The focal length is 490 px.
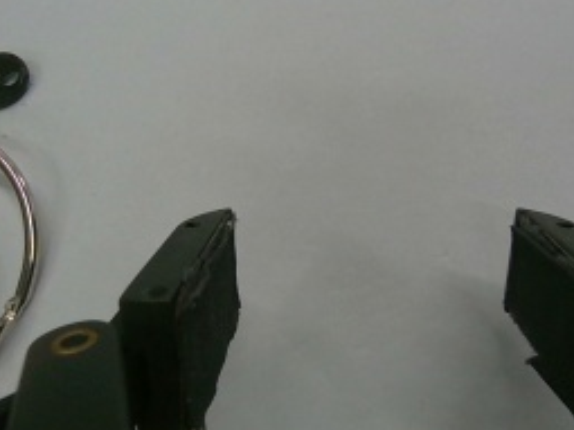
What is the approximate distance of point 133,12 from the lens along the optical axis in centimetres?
18.7

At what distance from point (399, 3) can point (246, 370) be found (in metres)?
0.13

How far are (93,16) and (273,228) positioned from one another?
0.383ft

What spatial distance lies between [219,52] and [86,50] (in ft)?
0.16

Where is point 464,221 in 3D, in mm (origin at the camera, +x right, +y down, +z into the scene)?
(47, 2, 126)

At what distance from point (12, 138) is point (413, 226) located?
0.13 m

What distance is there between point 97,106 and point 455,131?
0.12 metres

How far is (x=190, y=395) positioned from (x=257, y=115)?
10.2cm

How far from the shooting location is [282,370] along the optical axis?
116mm

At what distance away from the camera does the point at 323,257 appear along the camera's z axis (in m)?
0.13

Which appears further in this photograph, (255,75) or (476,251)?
(255,75)

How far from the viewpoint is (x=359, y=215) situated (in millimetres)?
132

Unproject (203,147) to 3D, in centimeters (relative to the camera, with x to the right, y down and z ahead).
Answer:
(-2.5, -2.0, 15.1)

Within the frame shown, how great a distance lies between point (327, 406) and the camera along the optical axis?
11.1 cm

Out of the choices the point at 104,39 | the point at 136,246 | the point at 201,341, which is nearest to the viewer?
the point at 201,341

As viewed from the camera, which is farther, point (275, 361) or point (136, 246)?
point (136, 246)

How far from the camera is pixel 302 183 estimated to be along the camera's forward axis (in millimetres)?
139

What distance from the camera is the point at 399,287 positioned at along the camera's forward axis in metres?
0.12

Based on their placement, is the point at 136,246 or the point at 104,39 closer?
the point at 136,246

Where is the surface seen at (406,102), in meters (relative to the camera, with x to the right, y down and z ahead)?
(0.037, -0.034, 0.147)

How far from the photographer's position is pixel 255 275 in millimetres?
129

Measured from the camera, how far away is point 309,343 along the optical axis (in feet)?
0.39

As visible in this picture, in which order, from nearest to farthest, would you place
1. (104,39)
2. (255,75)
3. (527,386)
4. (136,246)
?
(527,386) → (136,246) → (255,75) → (104,39)
